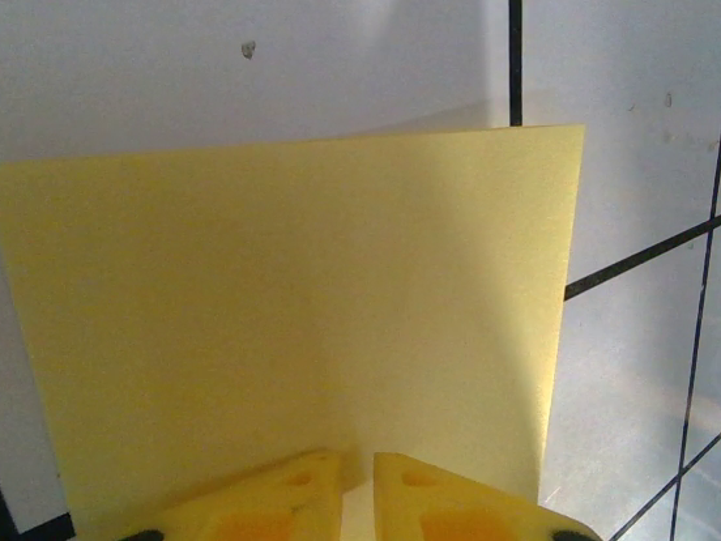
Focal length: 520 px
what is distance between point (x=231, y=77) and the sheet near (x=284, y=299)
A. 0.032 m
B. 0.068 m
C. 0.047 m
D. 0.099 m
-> A.
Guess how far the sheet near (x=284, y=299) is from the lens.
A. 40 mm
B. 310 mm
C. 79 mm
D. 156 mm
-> C.
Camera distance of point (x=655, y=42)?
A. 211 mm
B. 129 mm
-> B.
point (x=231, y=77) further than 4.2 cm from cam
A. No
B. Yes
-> B.
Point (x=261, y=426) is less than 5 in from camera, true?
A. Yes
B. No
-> A.
